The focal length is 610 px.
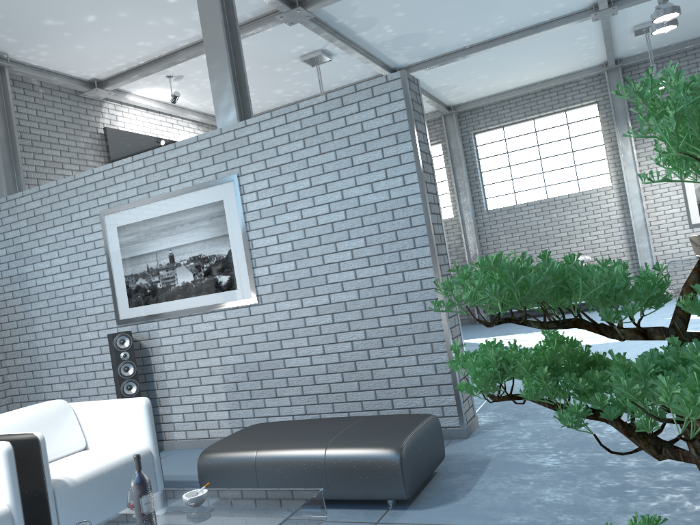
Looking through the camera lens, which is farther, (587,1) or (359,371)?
(587,1)

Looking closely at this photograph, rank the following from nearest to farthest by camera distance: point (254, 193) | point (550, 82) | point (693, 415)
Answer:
point (693, 415)
point (254, 193)
point (550, 82)

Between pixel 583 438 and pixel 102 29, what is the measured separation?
562cm

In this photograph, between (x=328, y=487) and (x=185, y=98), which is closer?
(x=328, y=487)

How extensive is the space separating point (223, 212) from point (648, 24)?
22.6ft

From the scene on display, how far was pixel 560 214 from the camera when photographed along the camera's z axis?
10.6 m

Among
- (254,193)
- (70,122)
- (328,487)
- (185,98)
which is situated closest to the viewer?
(328,487)

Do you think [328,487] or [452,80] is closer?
[328,487]

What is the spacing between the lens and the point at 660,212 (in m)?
9.95

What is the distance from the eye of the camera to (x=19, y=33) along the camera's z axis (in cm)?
580

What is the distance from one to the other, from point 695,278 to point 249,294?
4142 mm

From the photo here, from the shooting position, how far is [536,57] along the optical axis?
911 centimetres

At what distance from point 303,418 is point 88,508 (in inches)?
66.6

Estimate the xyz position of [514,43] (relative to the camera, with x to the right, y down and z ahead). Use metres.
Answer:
(2.26, -3.01, 8.33)

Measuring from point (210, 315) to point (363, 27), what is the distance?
3970mm

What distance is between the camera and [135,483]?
93.2 inches

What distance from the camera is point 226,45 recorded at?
15.6 ft

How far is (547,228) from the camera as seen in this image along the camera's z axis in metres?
10.7

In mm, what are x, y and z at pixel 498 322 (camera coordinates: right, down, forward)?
(179, 73, 729)

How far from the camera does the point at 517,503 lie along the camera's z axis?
284cm

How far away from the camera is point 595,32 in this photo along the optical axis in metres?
8.43

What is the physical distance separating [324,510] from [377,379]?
173 cm

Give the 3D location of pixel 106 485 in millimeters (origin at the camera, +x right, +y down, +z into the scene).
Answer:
(-1336, 1223, 3333)
